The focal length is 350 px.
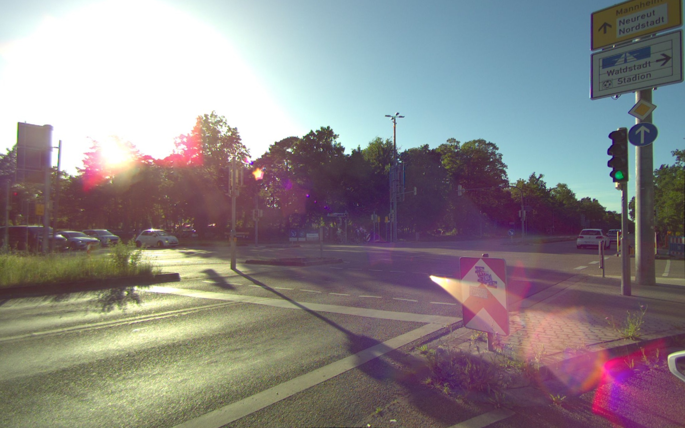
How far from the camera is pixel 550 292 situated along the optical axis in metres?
7.71

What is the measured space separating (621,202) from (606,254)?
12069 millimetres

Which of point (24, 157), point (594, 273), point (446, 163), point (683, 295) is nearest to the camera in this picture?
point (683, 295)

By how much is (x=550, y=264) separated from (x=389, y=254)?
6554 mm

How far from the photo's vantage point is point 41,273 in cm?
762

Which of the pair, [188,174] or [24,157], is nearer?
[24,157]

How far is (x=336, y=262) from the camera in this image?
12560 millimetres

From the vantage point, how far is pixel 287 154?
5902 cm

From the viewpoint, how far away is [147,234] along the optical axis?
2942 cm

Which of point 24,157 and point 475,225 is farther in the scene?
point 475,225

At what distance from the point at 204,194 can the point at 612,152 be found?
50103 millimetres

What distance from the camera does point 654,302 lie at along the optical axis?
6.54 metres

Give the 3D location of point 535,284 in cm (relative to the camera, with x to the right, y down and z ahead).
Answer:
(461, 157, 852)

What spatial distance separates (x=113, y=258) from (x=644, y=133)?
44.7ft

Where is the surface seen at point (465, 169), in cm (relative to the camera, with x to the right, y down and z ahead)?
(2535, -951, 7381)

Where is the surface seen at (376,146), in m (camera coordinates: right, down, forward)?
(5.84, -12.69, 65.99)

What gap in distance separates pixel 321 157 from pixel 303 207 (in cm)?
1692

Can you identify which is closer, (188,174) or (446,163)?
(188,174)

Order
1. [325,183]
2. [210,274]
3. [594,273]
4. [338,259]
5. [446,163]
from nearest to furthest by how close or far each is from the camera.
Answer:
[210,274] → [594,273] → [338,259] → [325,183] → [446,163]

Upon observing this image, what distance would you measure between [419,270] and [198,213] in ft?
160

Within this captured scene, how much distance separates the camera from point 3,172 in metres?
54.5

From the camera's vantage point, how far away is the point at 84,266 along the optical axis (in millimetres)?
8252

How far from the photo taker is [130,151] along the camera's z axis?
7199cm
